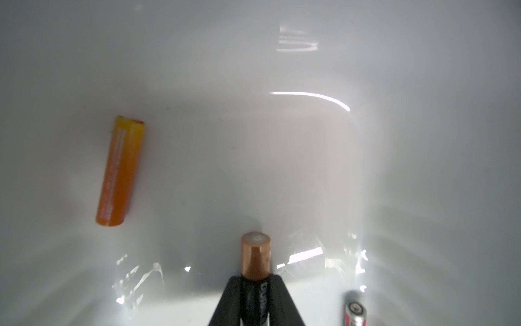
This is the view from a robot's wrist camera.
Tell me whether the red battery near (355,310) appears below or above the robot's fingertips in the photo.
below

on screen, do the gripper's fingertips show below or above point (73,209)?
below

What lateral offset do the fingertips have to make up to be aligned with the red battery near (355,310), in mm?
right 57 mm

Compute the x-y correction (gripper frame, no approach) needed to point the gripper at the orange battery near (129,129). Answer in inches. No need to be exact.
left 2 in, up 3 in

